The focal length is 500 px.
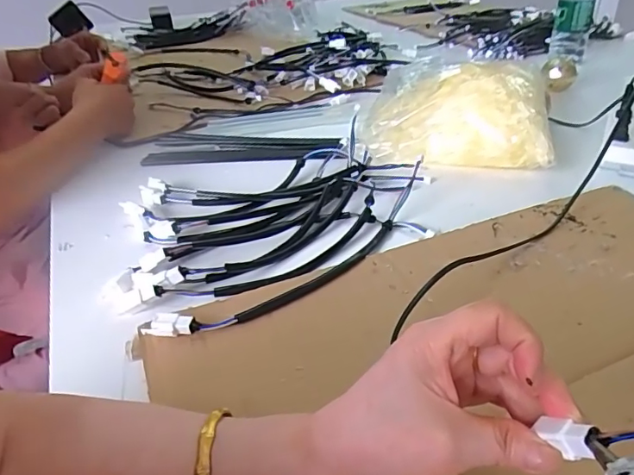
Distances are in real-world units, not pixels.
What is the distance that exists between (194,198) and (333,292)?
0.22 m

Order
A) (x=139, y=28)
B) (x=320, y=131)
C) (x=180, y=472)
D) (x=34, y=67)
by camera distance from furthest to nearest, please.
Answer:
(x=139, y=28) > (x=34, y=67) > (x=320, y=131) > (x=180, y=472)

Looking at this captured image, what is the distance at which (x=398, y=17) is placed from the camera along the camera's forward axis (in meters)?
1.52

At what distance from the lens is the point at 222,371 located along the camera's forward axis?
0.39m

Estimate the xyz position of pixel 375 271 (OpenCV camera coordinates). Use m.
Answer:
(0.053, 0.030, 0.450)

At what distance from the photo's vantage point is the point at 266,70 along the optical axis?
971mm

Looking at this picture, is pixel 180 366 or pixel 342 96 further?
pixel 342 96

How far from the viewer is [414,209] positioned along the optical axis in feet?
1.77

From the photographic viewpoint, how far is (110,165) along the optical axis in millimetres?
678

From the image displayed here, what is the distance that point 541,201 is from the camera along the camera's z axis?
53.6 cm

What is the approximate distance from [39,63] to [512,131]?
1.01 meters

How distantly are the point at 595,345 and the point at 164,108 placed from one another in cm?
74.2

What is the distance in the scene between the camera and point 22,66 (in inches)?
44.44

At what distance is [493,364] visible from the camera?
23.9cm

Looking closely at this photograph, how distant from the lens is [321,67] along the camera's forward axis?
0.91 meters

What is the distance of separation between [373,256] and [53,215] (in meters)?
0.35

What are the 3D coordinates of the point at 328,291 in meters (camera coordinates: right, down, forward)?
(0.010, 0.046, 0.427)

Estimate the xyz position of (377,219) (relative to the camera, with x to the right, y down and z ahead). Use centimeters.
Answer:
(6.4, -1.9, 52.5)

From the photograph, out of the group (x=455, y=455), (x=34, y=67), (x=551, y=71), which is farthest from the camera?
(x=34, y=67)

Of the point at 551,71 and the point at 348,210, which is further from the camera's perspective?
the point at 551,71

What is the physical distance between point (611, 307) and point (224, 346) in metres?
0.31

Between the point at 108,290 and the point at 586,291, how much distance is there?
404 mm
